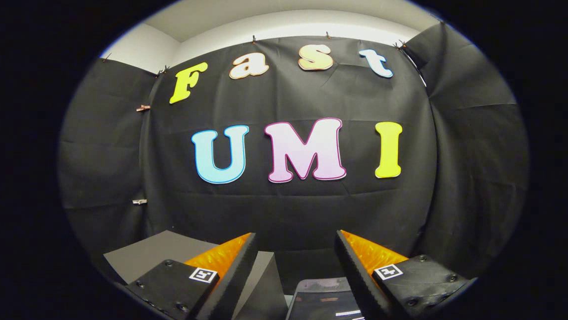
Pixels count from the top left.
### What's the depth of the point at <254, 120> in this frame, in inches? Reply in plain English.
The distance from the camera to the point at <254, 120> is 30.1 inches.

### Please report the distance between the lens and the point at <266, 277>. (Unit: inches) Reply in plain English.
The estimated depth of the point at <266, 277> from the camera is 10.0 inches.

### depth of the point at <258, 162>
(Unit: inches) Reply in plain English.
The z-distance from the camera to the point at <258, 162> is 29.9 inches.

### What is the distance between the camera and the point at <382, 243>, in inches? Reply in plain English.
Looking through the camera, the point at <382, 243> is about 26.1 inches away.

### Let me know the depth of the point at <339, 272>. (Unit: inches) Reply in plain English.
The scene depth at the point at <339, 272> is 27.3 inches.

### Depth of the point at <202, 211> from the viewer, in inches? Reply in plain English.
From where the picture was taken, the point at <202, 211> is about 31.1 inches away.

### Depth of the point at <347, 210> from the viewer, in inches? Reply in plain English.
The z-distance from the camera to the point at <347, 210> is 27.7 inches.

